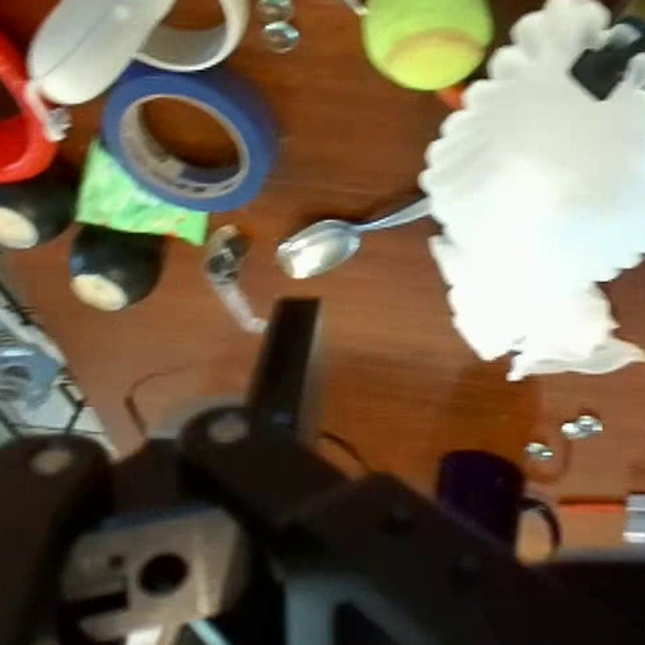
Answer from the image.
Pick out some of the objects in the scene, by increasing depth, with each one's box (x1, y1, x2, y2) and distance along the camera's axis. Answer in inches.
1. blue tape roll: [101, 63, 277, 213]; 23.0 in
2. green plastic package: [76, 141, 209, 246]; 26.6 in
3. metal spoon: [277, 197, 430, 279]; 26.8 in
4. dark mug: [435, 450, 561, 551]; 34.4 in

